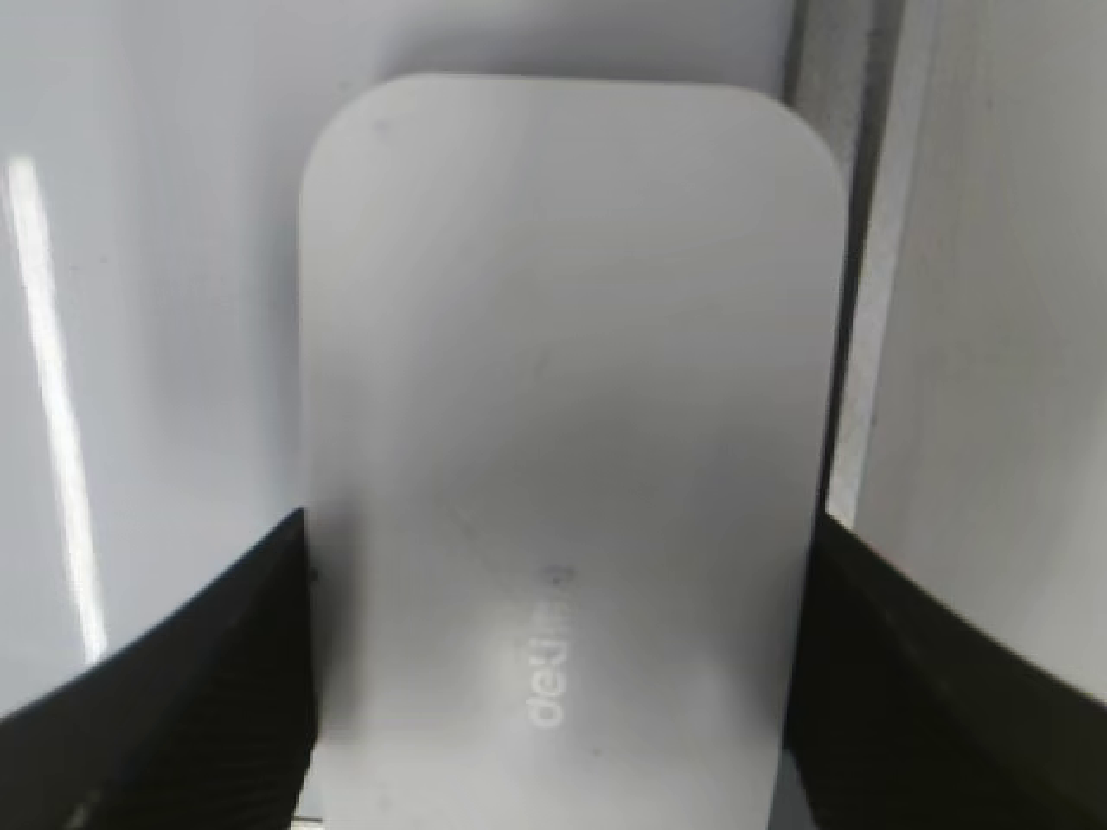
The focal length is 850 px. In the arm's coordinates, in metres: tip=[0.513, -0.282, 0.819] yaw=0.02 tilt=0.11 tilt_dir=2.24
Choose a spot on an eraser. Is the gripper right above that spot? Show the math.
Eraser: at (563, 433)
Where the gripper would land: (549, 561)
Gap right in the picture ≈ 0.003 m
Gap up in the picture ≈ 0.027 m
Picture right, in the arm's axes = (cos(yaw), sin(yaw)) = (cos(0.02), sin(0.02)) = (1.000, 0.020)
Picture up, in the arm's axes = (-sin(yaw), cos(yaw)) = (-0.020, 1.000)
Move = gap right × picture right + gap up × picture up = 0.003 × (1.000, 0.020) + 0.027 × (-0.020, 1.000) = (0.002, 0.027) m
Target = tip + move = (0.513, -0.282) + (0.002, 0.027) = (0.515, -0.255) m
Distance to move = √(0.002² + 0.027²) = 0.027 m
Lined up (within 0.02 m)? 0.027 ≥ 0.02, so no
